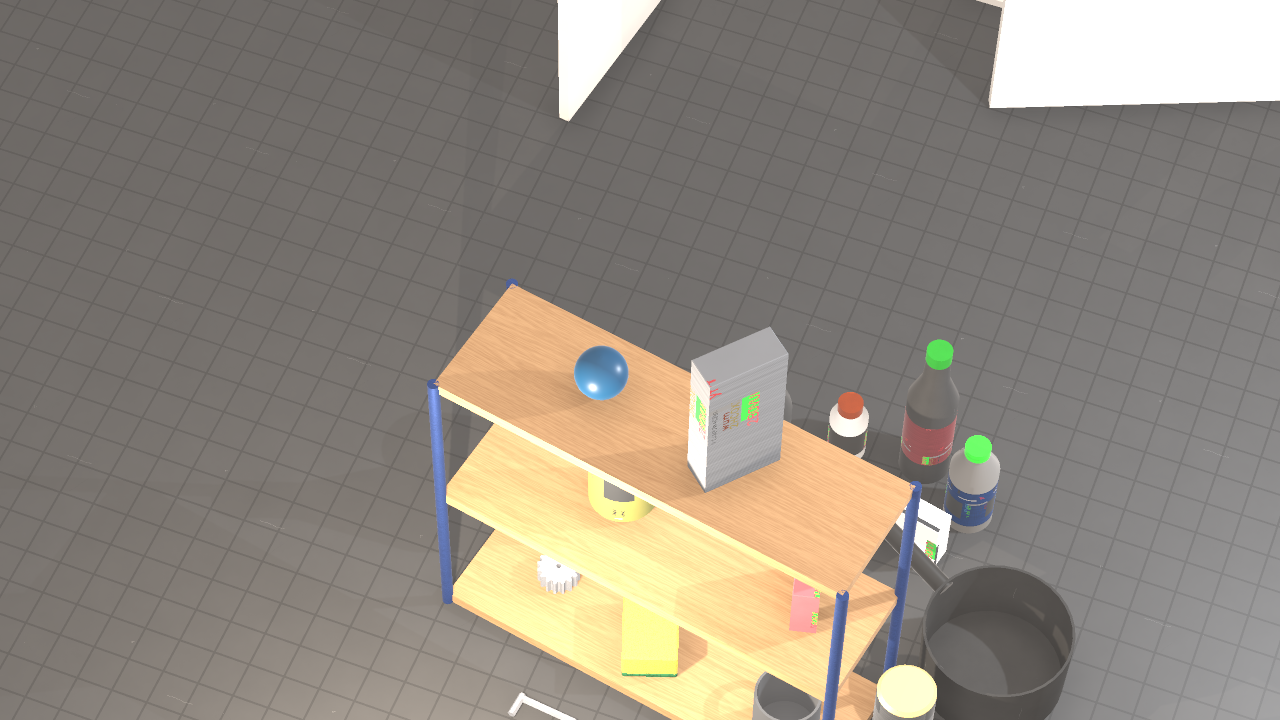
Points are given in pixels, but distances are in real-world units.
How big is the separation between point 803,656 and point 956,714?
0.272m

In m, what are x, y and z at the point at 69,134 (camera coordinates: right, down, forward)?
(-0.720, -0.285, 4.293)

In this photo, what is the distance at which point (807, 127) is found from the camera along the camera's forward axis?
169.77 inches

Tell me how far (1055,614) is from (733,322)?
22.55 inches

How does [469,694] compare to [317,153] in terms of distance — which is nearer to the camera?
[469,694]

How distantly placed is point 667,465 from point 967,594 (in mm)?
530

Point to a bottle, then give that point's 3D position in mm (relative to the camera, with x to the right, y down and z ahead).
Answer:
(972,486), at (380, 145, 3886)

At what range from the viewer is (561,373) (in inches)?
140.14

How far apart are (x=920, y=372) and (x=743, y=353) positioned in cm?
79.0

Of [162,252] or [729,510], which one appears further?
[162,252]

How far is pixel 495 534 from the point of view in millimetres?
3942

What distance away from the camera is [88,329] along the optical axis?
162.20 inches

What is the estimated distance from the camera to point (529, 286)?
4164 millimetres

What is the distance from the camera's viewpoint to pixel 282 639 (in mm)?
3874

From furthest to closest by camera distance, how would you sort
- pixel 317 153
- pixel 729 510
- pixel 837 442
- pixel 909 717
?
pixel 317 153 > pixel 837 442 > pixel 909 717 > pixel 729 510

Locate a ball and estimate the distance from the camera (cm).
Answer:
[601, 372], 349.8 cm

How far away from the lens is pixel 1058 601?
12.507ft

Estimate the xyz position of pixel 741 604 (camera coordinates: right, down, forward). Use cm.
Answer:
(10.9, 26.2, 364.6)

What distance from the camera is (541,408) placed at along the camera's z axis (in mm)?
3534
